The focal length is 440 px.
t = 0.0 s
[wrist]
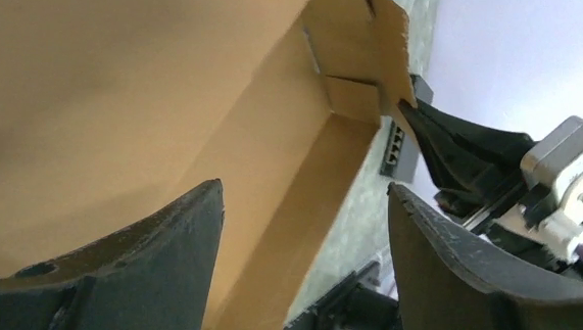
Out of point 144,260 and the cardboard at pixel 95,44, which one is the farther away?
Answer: The cardboard at pixel 95,44
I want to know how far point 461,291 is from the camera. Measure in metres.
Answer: 0.07 meters
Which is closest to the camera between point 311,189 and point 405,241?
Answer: Point 405,241
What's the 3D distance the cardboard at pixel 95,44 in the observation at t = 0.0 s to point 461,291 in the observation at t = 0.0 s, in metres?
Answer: 0.17 meters
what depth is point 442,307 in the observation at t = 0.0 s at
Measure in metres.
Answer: 0.08 meters
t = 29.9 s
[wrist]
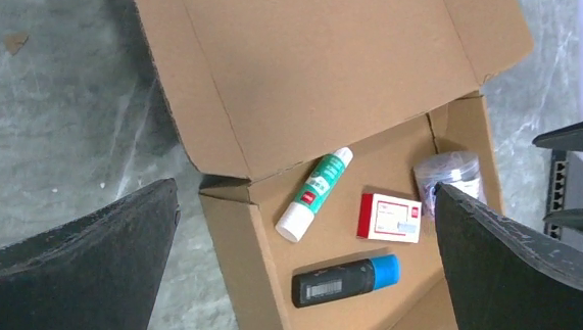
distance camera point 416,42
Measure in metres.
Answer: 0.34 meters
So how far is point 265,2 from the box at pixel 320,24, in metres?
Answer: 0.04 meters
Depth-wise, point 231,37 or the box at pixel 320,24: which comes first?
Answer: Point 231,37
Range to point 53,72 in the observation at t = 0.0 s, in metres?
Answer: 0.17 meters
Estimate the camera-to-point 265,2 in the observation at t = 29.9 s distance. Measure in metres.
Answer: 0.27 meters
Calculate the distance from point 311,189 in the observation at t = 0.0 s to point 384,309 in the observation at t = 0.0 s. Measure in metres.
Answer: 0.27 meters
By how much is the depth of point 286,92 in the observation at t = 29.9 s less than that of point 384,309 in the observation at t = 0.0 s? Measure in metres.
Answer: 0.34 meters
